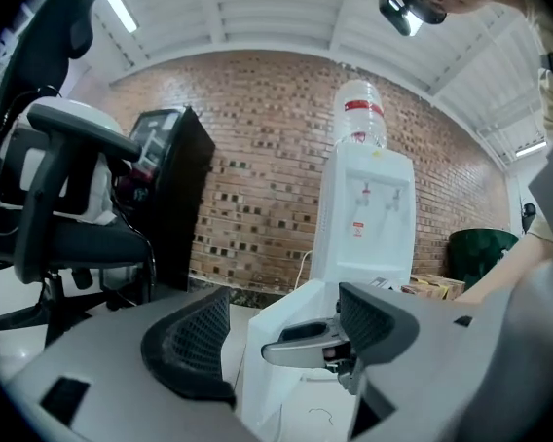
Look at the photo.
What distance is the dispenser at (368, 209) from the camera at? Measure in meters.
Answer: 0.408
How far from the camera would you say point (288, 244) is? Measure in meters.
Answer: 0.925
From where this photo was taken, how far away is point (271, 246)? Measure in meters.
Answer: 0.925
